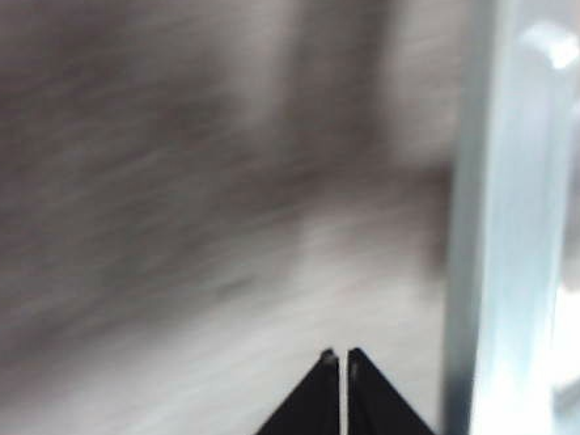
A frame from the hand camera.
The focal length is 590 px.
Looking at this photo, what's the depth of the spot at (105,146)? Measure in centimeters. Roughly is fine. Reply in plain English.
Looking through the camera, the spot at (105,146) is about 11 centimeters away.
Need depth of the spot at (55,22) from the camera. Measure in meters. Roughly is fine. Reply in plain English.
Relative to the camera, the spot at (55,22) sits at a depth of 0.10 meters.
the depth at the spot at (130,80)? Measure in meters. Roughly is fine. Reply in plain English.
In this image, the depth of the spot at (130,80) is roughly 0.11 meters.
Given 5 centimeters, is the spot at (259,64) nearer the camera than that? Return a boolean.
false
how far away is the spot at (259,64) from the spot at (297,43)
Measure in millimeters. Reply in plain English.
The vector from the spot at (297,43) to the spot at (259,64) has a length of 11 millimeters.
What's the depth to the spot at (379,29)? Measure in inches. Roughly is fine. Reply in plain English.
The camera is separated from the spot at (379,29) by 6 inches.
